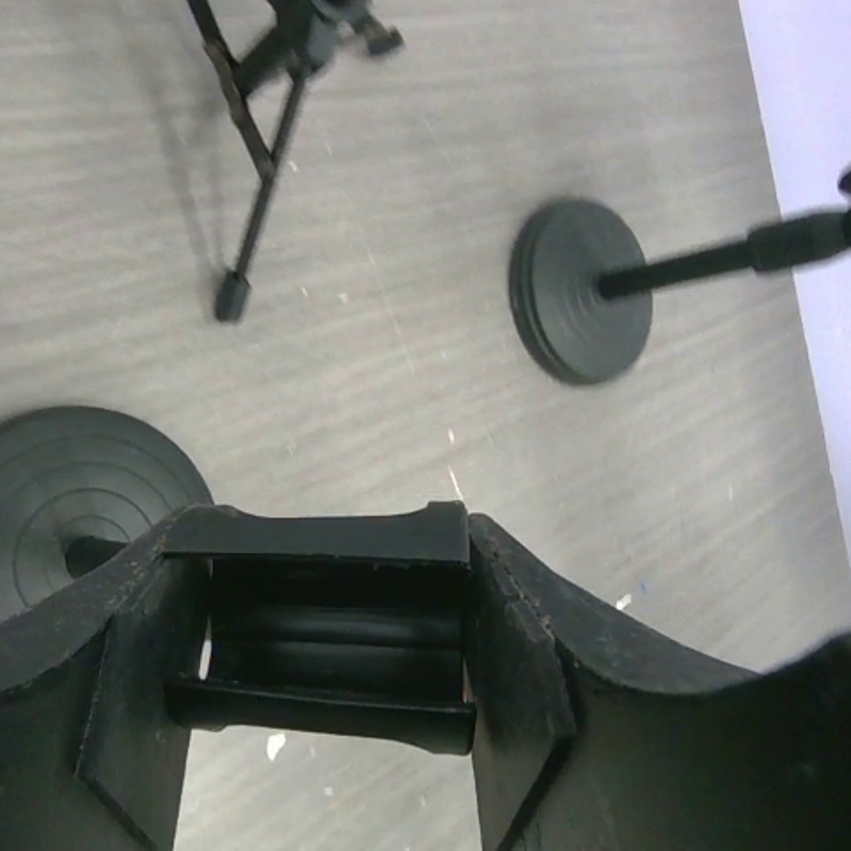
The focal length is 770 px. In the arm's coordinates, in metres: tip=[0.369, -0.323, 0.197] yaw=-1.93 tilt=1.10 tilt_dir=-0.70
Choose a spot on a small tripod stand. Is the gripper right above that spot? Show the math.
Small tripod stand: pixel (259, 142)
Spot straight below the gripper: (88, 522)
Offset right in the image ~ 0.055 m
Offset up in the image ~ 0.154 m
Image right, in the arm's axes = (cos(yaw), sin(yaw)) = (cos(-1.93), sin(-1.93)) = (-0.352, -0.936)
Image up, in the arm's axes = (-sin(yaw), cos(yaw)) = (0.936, -0.352)
Move = offset right * image right + offset up * image up = 0.055 * (-0.352, -0.936) + 0.154 * (0.936, -0.352) = (0.125, -0.106) m
New position = tip + move = (0.369, -0.323) + (0.125, -0.106) = (0.494, -0.429) m
Distance to move = sqrt(0.125**2 + (-0.106)**2) = 0.164 m
Lined up (within 0.02 m)? 0.164 >= 0.02, so no
